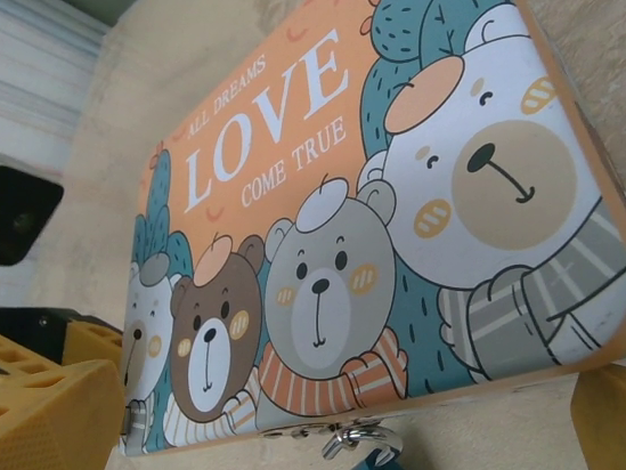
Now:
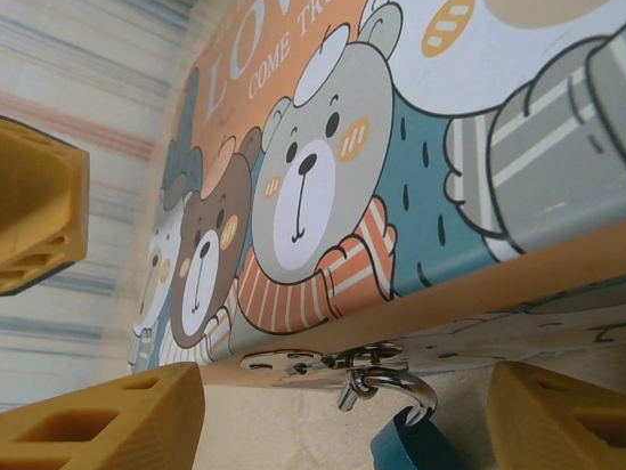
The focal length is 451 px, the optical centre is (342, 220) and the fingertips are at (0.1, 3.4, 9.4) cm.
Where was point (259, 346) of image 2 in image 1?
[285, 424]
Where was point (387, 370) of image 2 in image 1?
[363, 426]
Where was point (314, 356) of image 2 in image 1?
[324, 426]
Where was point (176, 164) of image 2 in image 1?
[150, 241]
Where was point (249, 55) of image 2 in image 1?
[237, 164]
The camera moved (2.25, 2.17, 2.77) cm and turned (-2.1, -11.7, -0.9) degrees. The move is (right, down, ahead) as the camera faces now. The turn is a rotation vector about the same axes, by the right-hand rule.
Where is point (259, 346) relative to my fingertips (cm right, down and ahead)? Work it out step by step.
In image 1: (285, 424)
Lens distortion: small
Without the rotation = (285, 424) rotated by (2.1, 11.7, 0.9) degrees = (375, 403)
Parallax in x = 375 - 259 = 116 px
Pixels from centre = 375 - 342 = 33 px
Depth = (focal length · move right - pixels from centre · move ahead) / parallax = (451 · 2.25 - 33 · 2.77) / 116 = (1014.75 - 91.41) / 116 = 923.34 / 116 = 8.0 cm
Right of the camera = (x - centre x) · depth / focal length = (259 - 342) · 8.0 / 451 = -1.5 cm
Down from the camera = (y - centre y) · depth / focal length = (346 - 220) · 8.0 / 451 = 2.2 cm
From the fingertips = (right, down, depth) - fingertips = (-1.5, 2.2, 8.0) - (0.1, 3.4, 9.4) = (-1.6, -1.2, -1.4) cm
Would closing now pinch that exact spot? maybe
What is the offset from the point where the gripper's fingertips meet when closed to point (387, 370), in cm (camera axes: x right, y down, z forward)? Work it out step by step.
In image 1: (363, 426)
Lens distortion: small
Without the rotation = (363, 426) rotated by (2.1, 11.7, 0.9) degrees = (453, 413)
Parallax in x = 453 - 387 = 66 px
Pixels from centre = 453 - 342 = 111 px
Depth = (focal length · move right - pixels from centre · move ahead) / parallax = (451 · 2.25 - 111 · 2.77) / 66 = (1014.75 - 307.47) / 66 = 707.28 / 66 = 10.7 cm
Right of the camera = (x - centre x) · depth / focal length = (387 - 342) · 10.7 / 451 = 1.1 cm
Down from the camera = (y - centre y) · depth / focal length = (370 - 220) · 10.7 / 451 = 3.6 cm
From the fingertips = (right, down, depth) - fingertips = (1.1, 3.6, 10.7) - (0.1, 3.4, 9.4) = (1.0, 0.2, 1.3) cm
Would closing now pinch that exact spot? maybe
